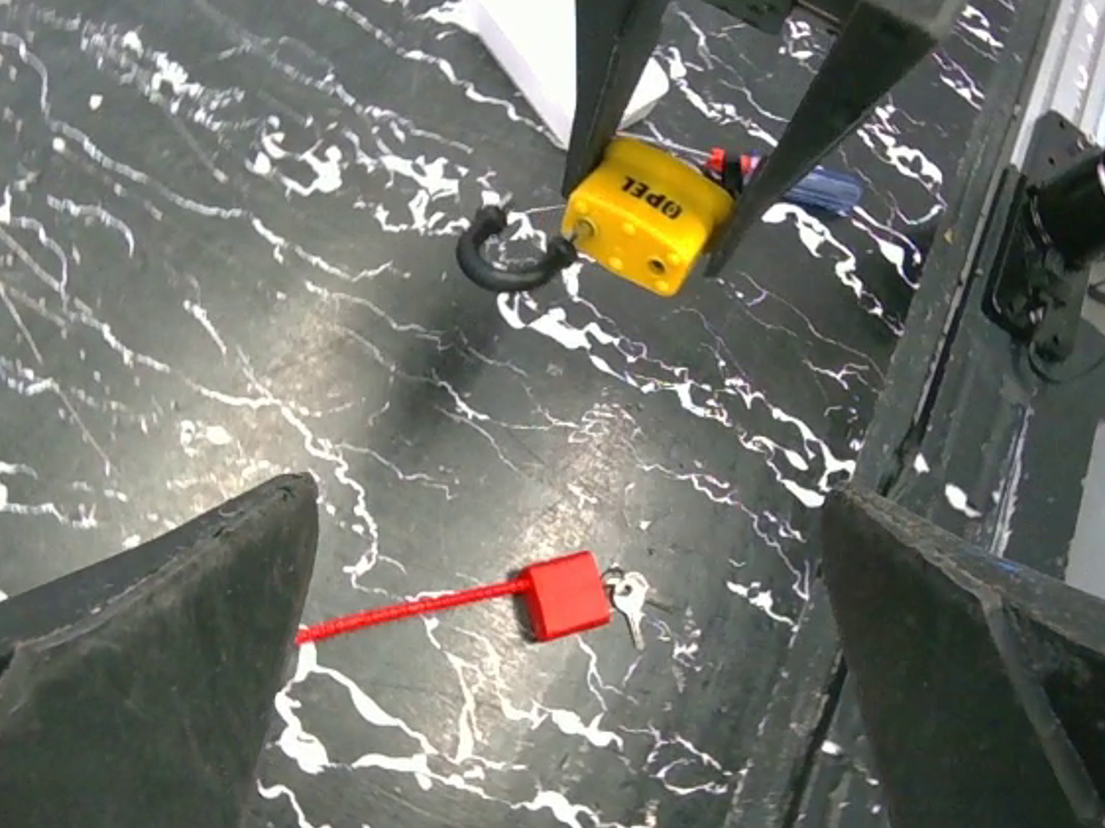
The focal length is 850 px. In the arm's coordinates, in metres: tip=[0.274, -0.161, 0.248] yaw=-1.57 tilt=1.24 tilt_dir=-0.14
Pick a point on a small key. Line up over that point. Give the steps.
Small key: at (632, 587)
Spot straight below the gripper: (355, 605)
Error right in the picture ≈ 0.125 m
Error up in the picture ≈ 0.012 m
Picture right, in the arm's axes = (cos(yaw), sin(yaw)) = (cos(-1.57), sin(-1.57)) = (0.001, -1.000)
Picture up, in the arm's axes = (-sin(yaw), cos(yaw)) = (1.000, 0.001)
Move = error right * picture right + error up * picture up = 0.125 * (0.001, -1.000) + 0.012 * (1.000, 0.001) = (0.012, -0.125) m
New position = tip + move = (0.274, -0.161) + (0.012, -0.125) = (0.286, -0.286) m
Length of the move = sqrt(0.012^2 + (-0.125)^2) = 0.126 m
Lined up before the move (within 0.02 m)? 0.126 >= 0.02, so no
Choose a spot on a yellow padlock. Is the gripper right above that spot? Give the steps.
Yellow padlock: at (647, 207)
Spot straight below the gripper: (355, 605)
Error right in the picture ≈ 0.056 m
Error up in the picture ≈ 0.112 m
Picture right, in the arm's axes = (cos(yaw), sin(yaw)) = (cos(-1.57), sin(-1.57)) = (0.001, -1.000)
Picture up, in the arm's axes = (-sin(yaw), cos(yaw)) = (1.000, 0.001)
Move = error right * picture right + error up * picture up = 0.056 * (0.001, -1.000) + 0.112 * (1.000, 0.001) = (0.112, -0.056) m
New position = tip + move = (0.274, -0.161) + (0.112, -0.056) = (0.386, -0.217) m
Length of the move = sqrt(0.112^2 + (-0.056)^2) = 0.125 m
Lined up (within 0.02 m)? 0.125 >= 0.02, so no
